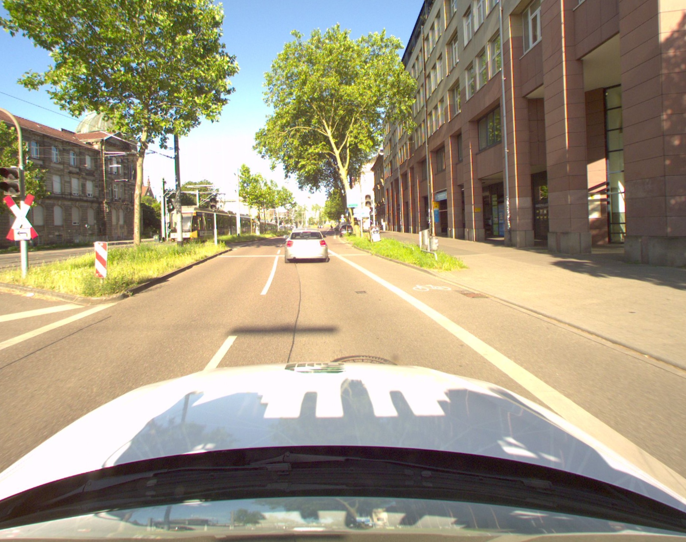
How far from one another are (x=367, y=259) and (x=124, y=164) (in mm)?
65387

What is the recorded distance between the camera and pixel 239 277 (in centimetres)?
1076

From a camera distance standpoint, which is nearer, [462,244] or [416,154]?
[462,244]

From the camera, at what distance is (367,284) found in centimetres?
963

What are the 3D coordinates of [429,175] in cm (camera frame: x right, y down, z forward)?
(765, -835, 3207)

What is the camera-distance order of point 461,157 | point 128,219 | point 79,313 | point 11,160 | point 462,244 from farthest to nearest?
1. point 128,219
2. point 11,160
3. point 461,157
4. point 462,244
5. point 79,313

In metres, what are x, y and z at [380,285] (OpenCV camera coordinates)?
(0.94, 0.34, 9.42)

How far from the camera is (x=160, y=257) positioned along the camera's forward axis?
547 inches

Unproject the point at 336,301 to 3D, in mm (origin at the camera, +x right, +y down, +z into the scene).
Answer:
(-146, 593, 7540)

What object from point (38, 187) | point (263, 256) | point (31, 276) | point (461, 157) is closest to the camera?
point (31, 276)

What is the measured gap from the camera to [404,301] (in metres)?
7.58

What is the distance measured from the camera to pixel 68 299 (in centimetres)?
728

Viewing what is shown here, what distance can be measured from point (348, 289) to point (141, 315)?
458 cm

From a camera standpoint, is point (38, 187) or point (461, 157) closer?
point (461, 157)

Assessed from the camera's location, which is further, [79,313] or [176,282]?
[176,282]

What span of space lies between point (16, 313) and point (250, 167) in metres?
36.3

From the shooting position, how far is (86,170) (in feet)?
177

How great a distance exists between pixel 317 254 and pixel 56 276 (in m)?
8.15

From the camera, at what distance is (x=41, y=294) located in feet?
25.7

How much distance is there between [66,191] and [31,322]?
58274 mm

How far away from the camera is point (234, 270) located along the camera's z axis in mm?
12396

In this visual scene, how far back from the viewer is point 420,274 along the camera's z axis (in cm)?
1128

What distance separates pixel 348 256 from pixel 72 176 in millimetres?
55215
